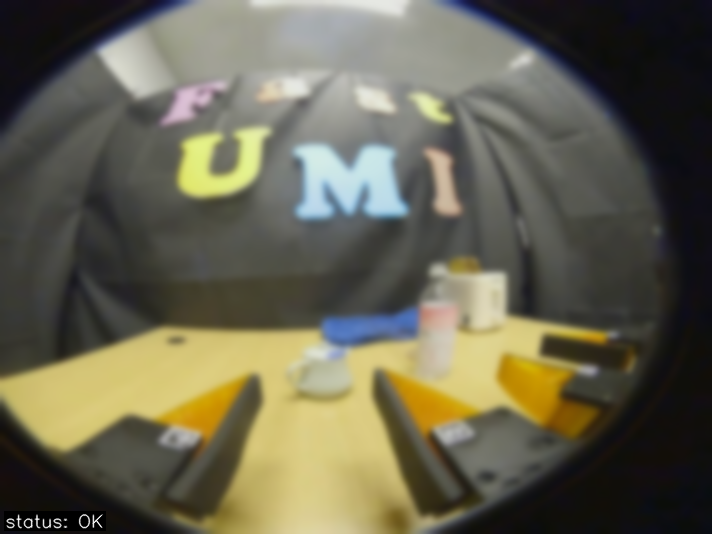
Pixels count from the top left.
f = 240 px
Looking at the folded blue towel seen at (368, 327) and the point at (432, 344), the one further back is the folded blue towel seen at (368, 327).
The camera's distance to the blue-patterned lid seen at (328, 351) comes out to 326 mm.
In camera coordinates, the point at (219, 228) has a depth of 674 mm.
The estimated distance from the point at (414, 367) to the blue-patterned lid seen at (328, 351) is 196 mm.
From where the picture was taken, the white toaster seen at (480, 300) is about 586 mm away.
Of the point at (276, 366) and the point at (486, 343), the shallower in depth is the point at (276, 366).
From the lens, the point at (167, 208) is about 626 mm away.
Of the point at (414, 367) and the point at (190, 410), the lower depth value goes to the point at (190, 410).
